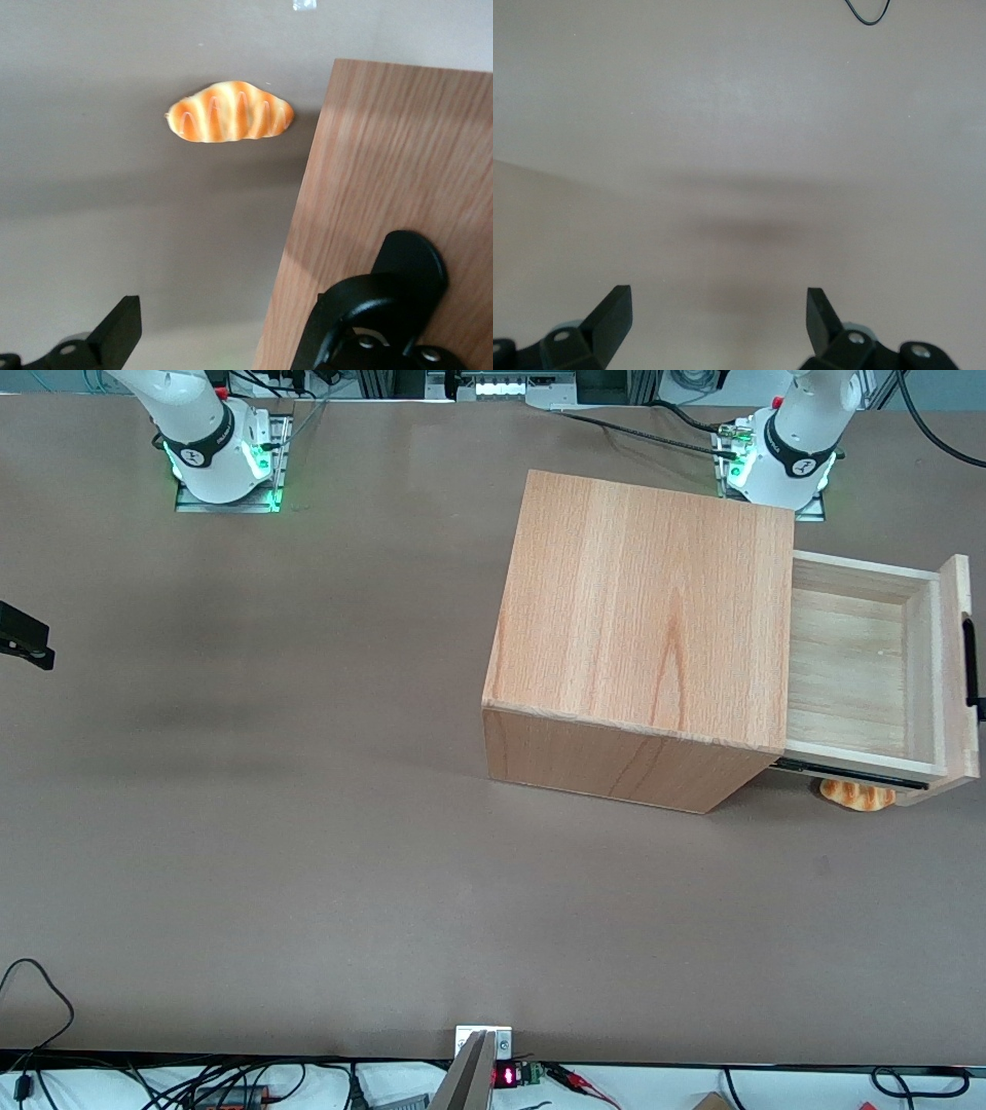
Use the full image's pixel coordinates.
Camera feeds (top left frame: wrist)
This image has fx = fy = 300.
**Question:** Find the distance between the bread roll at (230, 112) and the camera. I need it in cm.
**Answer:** About 29.9 cm

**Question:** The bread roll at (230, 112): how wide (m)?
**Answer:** About 0.060 m

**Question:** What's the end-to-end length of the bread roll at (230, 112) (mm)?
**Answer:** About 136 mm

